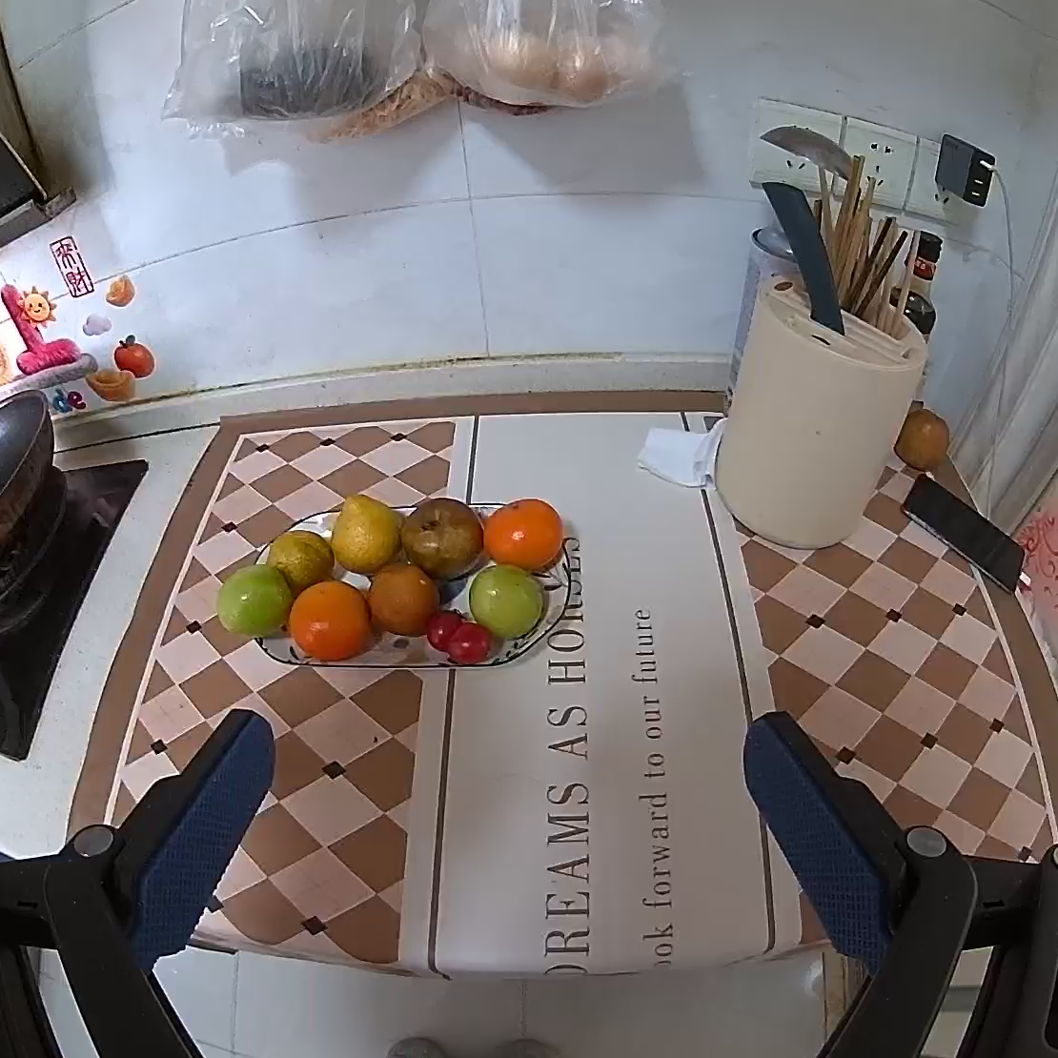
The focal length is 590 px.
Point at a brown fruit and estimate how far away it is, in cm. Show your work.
Position in the image: (441, 536)
Edges: (400, 539), (482, 539)
Size in pixels = 482 − 400 = 82 px
Physical size ≈ 6.4 cm
Distance = focal length × physical size / size in pixels = 590 × 6.4 / 82 = 46.0 cm
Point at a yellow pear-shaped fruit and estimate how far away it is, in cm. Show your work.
Position in the image: (367, 532)
Edges: (357, 572), (376, 500)
Size in pixels = √((376 − 357)² + (572 − 500)²) = 74 px
Physical size ≈ 6.0 cm
Distance = focal length × physical size / size in pixels = 590 × 6.0 / 74 = 47.8 cm
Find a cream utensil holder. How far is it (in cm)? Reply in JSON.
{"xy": [821, 435], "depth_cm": 39.5}
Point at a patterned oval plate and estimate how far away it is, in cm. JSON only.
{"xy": [552, 610], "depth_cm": 44.6}
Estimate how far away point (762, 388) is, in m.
0.417
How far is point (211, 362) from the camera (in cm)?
61.8
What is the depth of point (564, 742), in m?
0.404
